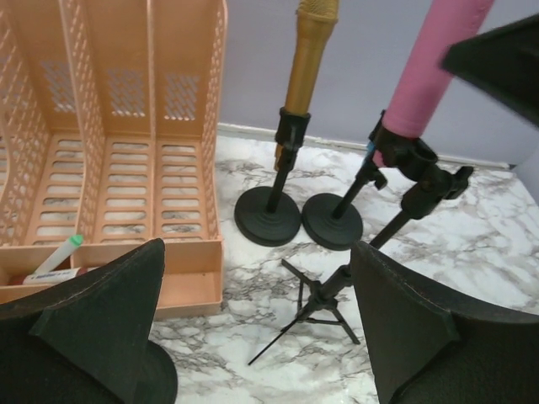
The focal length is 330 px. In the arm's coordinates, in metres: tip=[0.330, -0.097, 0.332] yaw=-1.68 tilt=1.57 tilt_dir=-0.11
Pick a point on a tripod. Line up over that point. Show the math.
Tripod: at (325, 302)
Spot straight below the gripper: (196, 387)
Error right in the picture: about 0.129 m
Error up in the picture: about 0.079 m
Picture right, in the arm's axes = (cos(yaw), sin(yaw)) = (cos(-1.68), sin(-1.68)) = (-0.109, -0.994)
Picture up, in the arm's axes = (-sin(yaw), cos(yaw)) = (0.994, -0.109)
Move = error right * picture right + error up * picture up = 0.129 * (-0.109, -0.994) + 0.079 * (0.994, -0.109) = (0.064, -0.137) m
Goal = tip + move = (0.330, -0.097) + (0.064, -0.137) = (0.394, -0.234) m
Length of the move = sqrt(0.064^2 + (-0.137)^2) = 0.151 m
Lined up before the move (within 0.02 m)? 0.151 >= 0.02, so no
